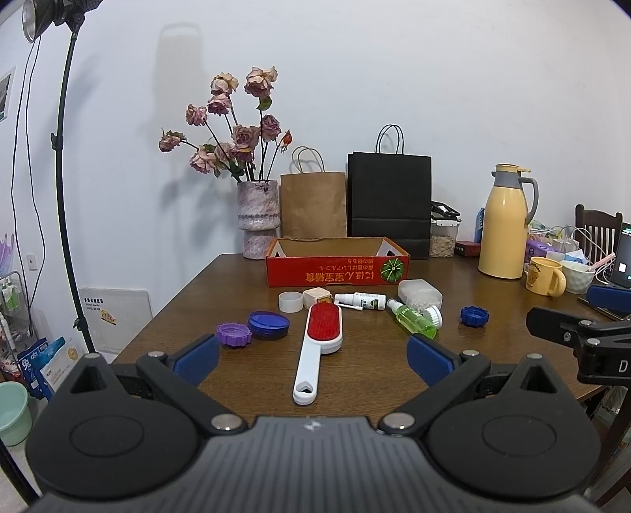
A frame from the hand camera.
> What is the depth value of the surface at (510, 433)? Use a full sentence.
The depth of the surface at (510, 433) is 46 mm.
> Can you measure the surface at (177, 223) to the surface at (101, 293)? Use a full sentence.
The direct distance between the surface at (177, 223) and the surface at (101, 293) works out to 515 mm.
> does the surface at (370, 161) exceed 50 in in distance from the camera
no
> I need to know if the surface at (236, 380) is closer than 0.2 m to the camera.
no
